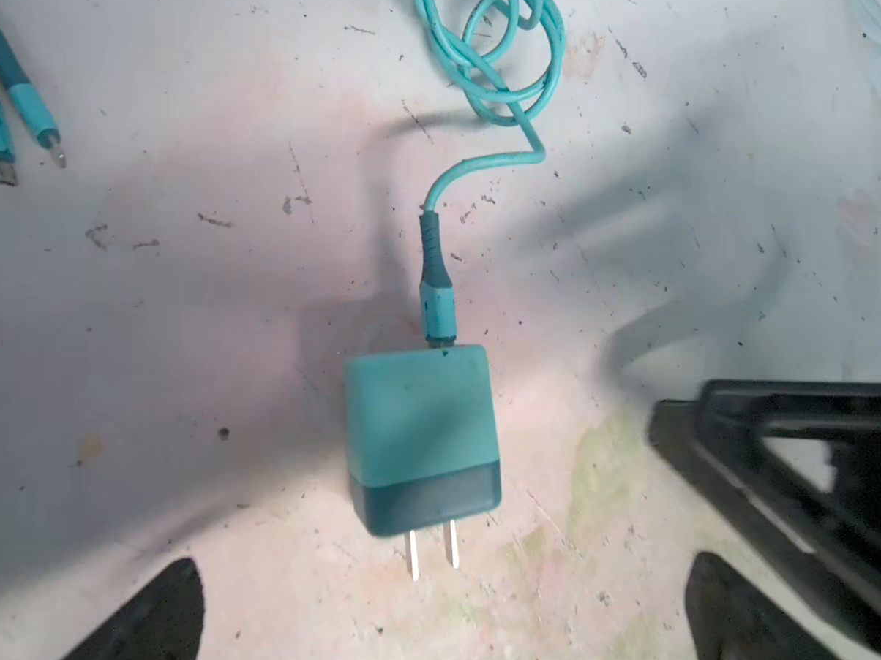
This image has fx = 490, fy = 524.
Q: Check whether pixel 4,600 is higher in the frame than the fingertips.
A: No.
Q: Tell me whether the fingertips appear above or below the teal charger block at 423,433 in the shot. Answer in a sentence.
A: In the shot, the fingertips are below the teal charger block at 423,433.
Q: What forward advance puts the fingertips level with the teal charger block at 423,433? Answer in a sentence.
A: Along the gripper's pointing direction, the teal charger block at 423,433 lies ahead of the fingertips by 4.4 cm.
